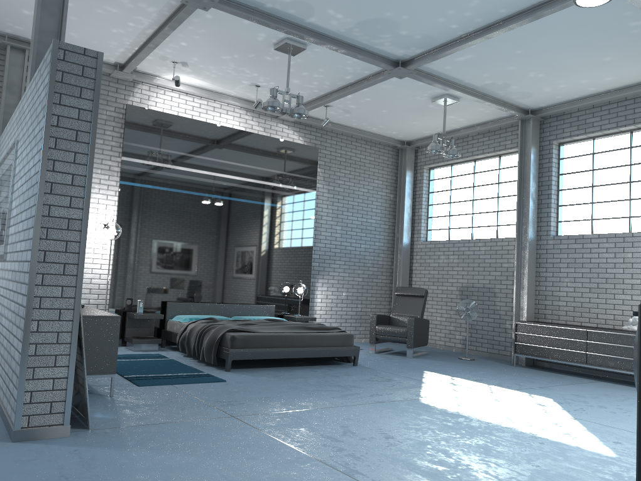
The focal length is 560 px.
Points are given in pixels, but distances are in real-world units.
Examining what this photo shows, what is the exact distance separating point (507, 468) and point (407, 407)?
5.31 feet

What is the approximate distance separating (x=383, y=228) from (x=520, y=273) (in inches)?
121

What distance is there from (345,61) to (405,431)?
16.4 ft

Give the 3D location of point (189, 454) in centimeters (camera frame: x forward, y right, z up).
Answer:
(331, -78, -127)

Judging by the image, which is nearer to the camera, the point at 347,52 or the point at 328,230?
the point at 347,52

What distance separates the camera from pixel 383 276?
11009 millimetres

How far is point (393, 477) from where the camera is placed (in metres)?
3.11

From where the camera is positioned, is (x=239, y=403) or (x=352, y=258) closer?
(x=239, y=403)

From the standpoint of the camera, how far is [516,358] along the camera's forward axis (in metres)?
8.33

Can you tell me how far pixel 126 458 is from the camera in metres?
3.17

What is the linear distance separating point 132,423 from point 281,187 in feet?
20.0

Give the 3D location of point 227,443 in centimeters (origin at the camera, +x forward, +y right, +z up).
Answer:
(357, -59, -130)

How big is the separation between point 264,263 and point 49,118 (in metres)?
5.96

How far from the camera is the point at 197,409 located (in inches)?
175

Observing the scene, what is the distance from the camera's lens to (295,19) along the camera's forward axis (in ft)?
20.6

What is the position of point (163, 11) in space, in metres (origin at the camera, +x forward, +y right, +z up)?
(6.27, -1.76, 2.57)

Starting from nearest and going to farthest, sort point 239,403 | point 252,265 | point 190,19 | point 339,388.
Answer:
point 239,403 → point 339,388 → point 190,19 → point 252,265

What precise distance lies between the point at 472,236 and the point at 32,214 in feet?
26.2

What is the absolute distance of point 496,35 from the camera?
6116 millimetres

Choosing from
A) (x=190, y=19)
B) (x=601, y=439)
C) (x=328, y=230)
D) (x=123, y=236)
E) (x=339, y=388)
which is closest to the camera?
(x=601, y=439)

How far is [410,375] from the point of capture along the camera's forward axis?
6852 millimetres

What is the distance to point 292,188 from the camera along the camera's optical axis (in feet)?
31.8

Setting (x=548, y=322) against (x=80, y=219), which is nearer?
(x=80, y=219)
